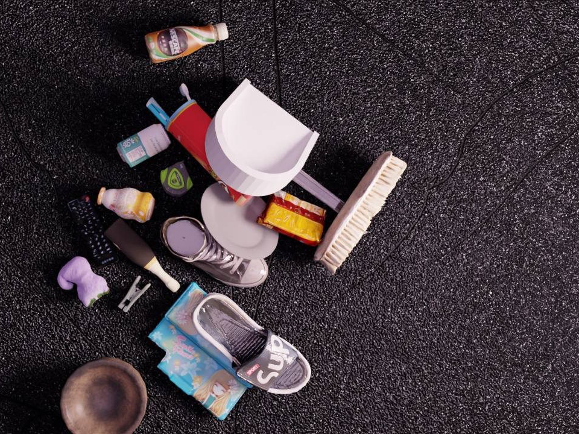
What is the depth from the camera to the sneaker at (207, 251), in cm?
108.0
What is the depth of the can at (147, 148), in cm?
111.5
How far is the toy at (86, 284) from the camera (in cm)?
110.4
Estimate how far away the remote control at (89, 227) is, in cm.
111.8
